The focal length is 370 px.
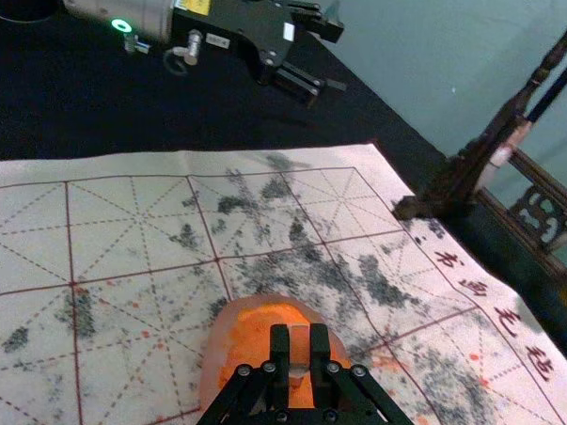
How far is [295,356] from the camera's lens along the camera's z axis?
148 mm

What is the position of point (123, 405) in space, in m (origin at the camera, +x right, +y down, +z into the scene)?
(-0.087, 0.105, 0.197)

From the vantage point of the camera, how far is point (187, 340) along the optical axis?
0.764 ft

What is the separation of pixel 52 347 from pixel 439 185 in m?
0.343

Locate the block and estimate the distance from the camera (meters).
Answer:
[298,347], 0.150 meters

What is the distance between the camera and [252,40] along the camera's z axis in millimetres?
292

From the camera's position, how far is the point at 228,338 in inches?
8.87

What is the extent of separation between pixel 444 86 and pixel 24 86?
19.76 inches

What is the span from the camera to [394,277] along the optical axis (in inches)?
12.60

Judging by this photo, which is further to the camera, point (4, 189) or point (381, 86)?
point (381, 86)

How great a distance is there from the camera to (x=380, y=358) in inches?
10.12

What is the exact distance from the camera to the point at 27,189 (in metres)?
0.283

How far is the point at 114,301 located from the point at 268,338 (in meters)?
0.103

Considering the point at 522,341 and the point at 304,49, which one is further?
the point at 304,49

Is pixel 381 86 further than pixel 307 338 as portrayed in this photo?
Yes

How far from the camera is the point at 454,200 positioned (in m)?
0.376

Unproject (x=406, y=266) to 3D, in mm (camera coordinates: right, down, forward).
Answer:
(111, 49, 333)

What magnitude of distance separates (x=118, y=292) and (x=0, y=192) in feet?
0.423
